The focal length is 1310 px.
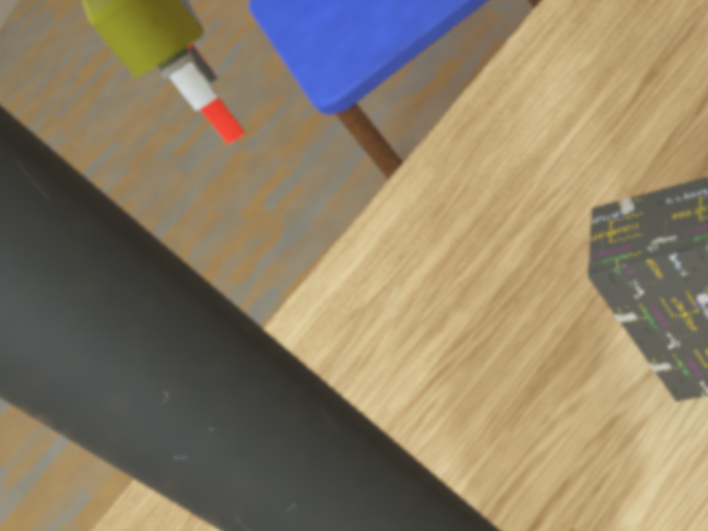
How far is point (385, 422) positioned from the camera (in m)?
1.153

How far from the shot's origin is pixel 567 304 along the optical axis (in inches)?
44.07

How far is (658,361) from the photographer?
956mm

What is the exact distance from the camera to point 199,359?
47.0 centimetres

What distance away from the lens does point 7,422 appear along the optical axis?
262.0cm

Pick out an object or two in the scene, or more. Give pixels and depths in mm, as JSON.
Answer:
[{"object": "box", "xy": [689, 291], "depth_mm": 888}]

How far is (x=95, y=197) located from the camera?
439mm

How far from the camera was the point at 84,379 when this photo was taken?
0.442 metres

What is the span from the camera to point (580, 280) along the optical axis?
1.128m
